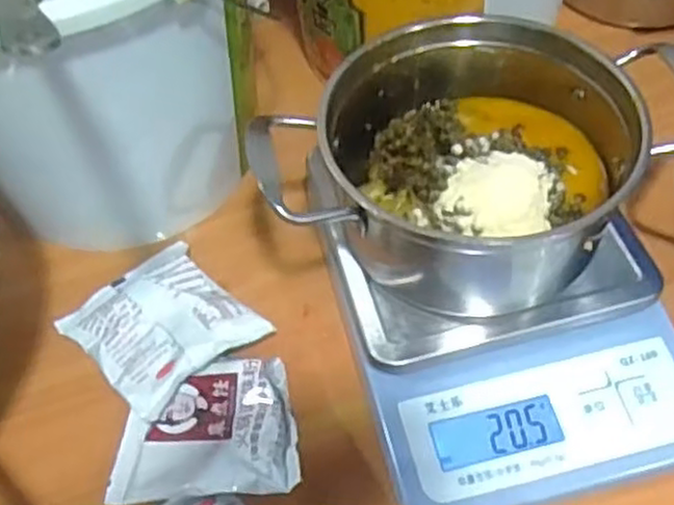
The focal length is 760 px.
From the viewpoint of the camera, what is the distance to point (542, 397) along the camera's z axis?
0.370 meters

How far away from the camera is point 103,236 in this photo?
1.480 feet

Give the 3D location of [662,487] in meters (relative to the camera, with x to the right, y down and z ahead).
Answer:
(0.154, 0.112, 0.361)

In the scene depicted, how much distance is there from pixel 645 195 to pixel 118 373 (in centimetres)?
32.9

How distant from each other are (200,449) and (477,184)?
184 millimetres

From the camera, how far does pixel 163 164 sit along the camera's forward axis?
1.370 feet

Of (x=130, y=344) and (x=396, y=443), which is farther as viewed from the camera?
(x=130, y=344)

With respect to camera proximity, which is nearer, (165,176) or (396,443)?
(396,443)

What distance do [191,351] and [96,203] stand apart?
0.107 metres

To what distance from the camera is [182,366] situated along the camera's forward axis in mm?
383

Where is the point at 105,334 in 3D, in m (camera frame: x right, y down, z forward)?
(-0.125, 0.044, 0.409)

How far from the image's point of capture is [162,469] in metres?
0.362

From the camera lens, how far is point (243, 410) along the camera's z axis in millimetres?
370

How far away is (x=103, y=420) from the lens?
40.4cm

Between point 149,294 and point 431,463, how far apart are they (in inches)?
6.92

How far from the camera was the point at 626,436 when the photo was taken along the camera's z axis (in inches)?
14.01

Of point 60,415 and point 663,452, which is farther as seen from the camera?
point 60,415

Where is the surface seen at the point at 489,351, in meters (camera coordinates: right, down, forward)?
(0.077, 0.050, 0.385)

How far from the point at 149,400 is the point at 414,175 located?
17.4 centimetres

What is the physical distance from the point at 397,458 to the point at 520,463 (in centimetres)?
5.7

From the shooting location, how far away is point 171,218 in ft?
1.469
